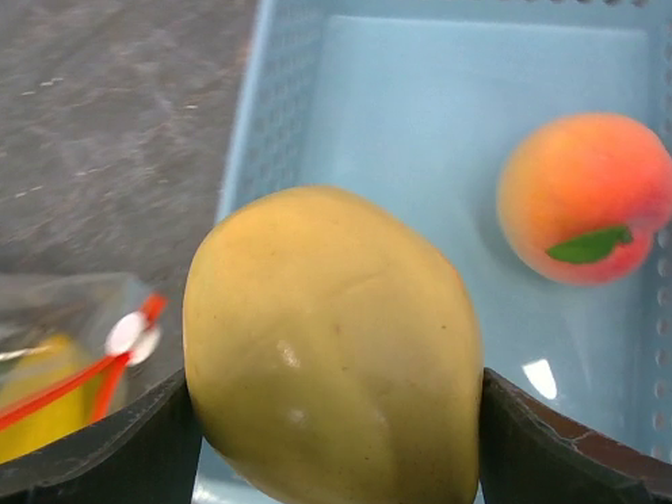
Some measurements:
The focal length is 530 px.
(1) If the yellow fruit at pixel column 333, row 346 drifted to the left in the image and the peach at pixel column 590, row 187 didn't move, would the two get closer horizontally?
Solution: no
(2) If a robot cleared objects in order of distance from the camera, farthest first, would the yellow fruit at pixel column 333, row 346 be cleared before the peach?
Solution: no
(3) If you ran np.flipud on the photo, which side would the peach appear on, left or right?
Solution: right
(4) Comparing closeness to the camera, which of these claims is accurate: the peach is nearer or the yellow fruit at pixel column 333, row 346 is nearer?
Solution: the yellow fruit is nearer
